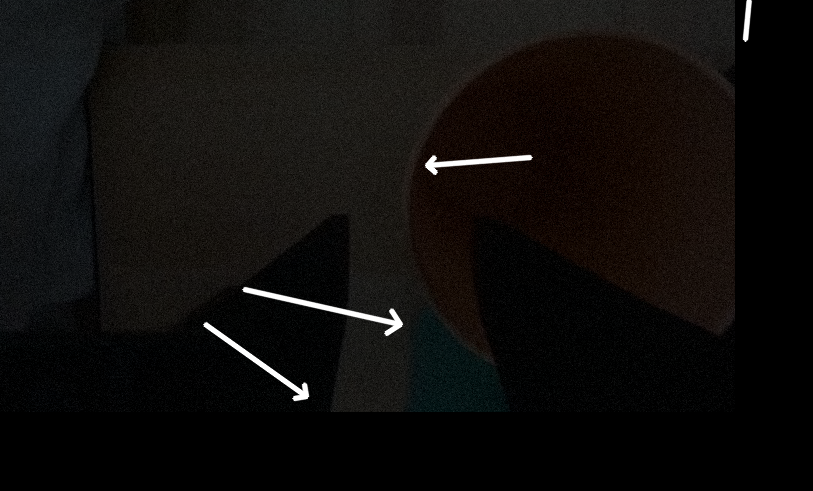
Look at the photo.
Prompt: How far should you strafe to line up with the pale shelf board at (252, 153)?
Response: left 2.8 inches

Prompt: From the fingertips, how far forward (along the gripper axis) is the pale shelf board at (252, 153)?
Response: 5.3 inches

